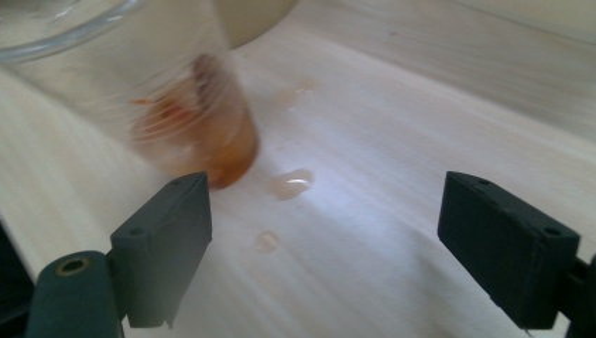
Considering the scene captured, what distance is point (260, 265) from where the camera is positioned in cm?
13.0

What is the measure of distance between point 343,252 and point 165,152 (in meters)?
0.083

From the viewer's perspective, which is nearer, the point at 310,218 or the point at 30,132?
the point at 310,218

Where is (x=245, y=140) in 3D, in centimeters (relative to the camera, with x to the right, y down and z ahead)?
(-2.5, -1.3, 14.4)

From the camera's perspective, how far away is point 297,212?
0.452 ft

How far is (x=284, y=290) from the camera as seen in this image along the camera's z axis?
12.4 cm

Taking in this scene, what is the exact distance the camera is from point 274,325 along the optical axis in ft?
0.388

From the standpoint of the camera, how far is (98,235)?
0.150 meters

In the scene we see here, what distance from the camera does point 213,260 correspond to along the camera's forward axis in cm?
13.4

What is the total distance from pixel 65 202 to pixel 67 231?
0.057 ft

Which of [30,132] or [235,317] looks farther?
[30,132]

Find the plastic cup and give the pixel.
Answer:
(174, 112)

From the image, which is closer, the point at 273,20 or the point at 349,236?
the point at 349,236

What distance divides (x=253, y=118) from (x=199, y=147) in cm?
4.7

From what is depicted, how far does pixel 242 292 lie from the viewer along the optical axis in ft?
0.414

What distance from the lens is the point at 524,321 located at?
0.217ft

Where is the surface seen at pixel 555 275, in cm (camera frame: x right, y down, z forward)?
(5.3, 2.2, 6.3)

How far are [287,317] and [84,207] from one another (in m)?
0.121
